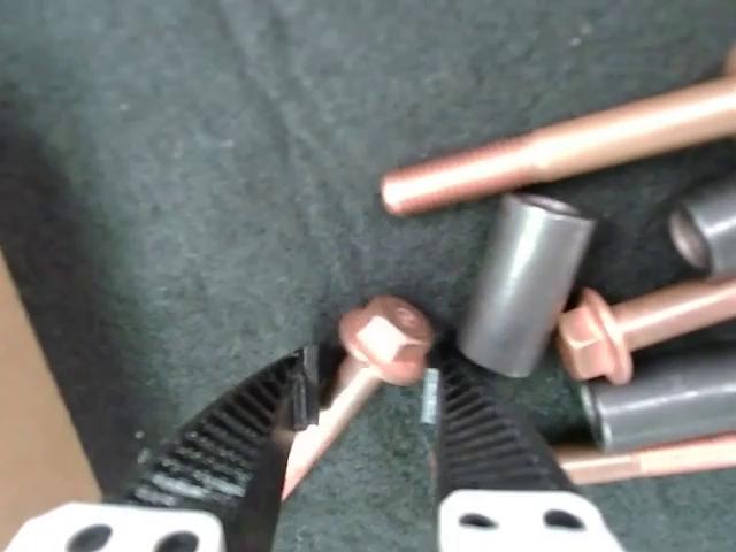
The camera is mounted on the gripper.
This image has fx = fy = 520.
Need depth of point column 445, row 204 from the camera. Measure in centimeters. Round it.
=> 12 cm
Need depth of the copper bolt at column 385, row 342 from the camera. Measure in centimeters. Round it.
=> 12 cm
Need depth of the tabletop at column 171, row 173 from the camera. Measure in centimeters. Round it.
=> 13 cm
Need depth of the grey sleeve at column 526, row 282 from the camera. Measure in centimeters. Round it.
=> 11 cm
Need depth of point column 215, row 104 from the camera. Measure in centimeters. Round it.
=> 12 cm
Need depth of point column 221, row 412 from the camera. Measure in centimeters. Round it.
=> 10 cm
